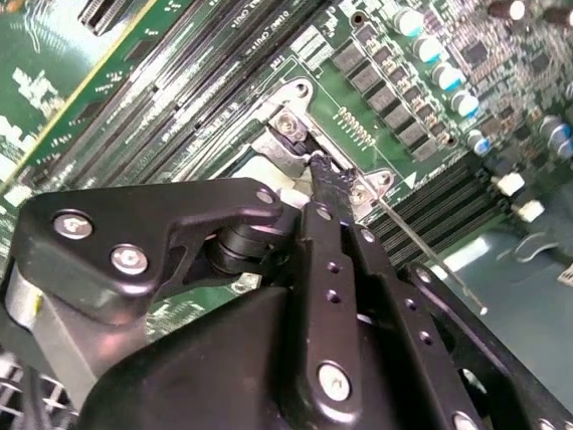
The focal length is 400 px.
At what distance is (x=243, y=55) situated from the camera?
0.482 ft

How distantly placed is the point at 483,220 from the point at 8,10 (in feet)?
0.68

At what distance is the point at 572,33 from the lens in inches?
5.80

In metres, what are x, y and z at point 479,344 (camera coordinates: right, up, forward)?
(0.047, -0.031, 0.096)

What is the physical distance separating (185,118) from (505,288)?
0.16 m

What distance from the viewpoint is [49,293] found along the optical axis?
68 millimetres

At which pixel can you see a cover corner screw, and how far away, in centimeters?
(290, 126), 15.8 centimeters

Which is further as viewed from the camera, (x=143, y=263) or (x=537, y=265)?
(x=537, y=265)

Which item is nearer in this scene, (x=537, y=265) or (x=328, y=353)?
(x=328, y=353)

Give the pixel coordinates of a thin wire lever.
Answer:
(417, 239)

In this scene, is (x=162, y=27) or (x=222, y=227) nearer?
(x=222, y=227)

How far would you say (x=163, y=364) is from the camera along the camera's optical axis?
0.06 metres

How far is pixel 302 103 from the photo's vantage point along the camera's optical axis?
157 millimetres

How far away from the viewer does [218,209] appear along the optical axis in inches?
3.81

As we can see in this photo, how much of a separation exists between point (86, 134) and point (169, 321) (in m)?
0.12

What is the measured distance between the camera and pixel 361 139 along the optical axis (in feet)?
0.55

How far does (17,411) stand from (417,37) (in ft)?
0.97

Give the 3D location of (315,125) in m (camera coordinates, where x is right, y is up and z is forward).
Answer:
(0.012, 0.037, 0.164)

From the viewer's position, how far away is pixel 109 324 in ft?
0.23
